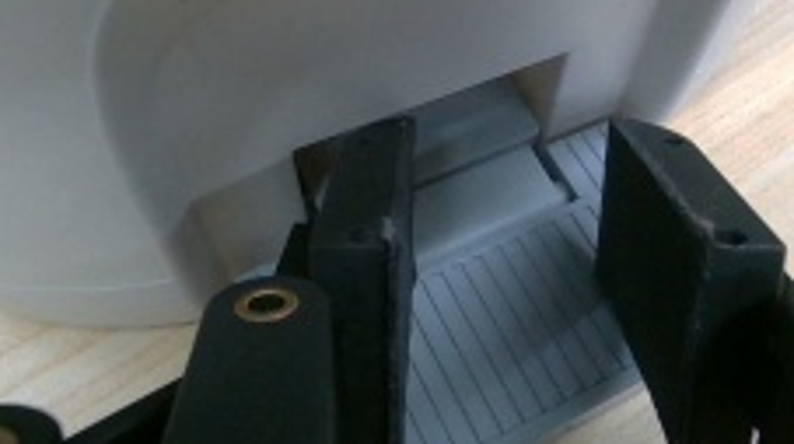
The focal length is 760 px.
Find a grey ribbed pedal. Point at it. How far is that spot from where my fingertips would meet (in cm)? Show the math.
Where the fingertips would meet: pixel (509, 183), depth ~ 11.4 cm
Grey ribbed pedal: pixel (519, 354), depth ~ 9.3 cm
Forward = object depth - fingertip depth = 9.3 - 11.4 = -2.1 cm
Right of the fingertips ~ 0.0 cm
Down from the fingertips ~ 2.0 cm
Total distance = sqrt(forward**2 + right**2 + down**2) = sqrt((-2.1)**2 + 0.0**2 + 2.0**2) = 2.9 cm
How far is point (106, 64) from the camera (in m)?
0.062
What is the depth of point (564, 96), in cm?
10.8
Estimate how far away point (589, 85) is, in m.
0.113
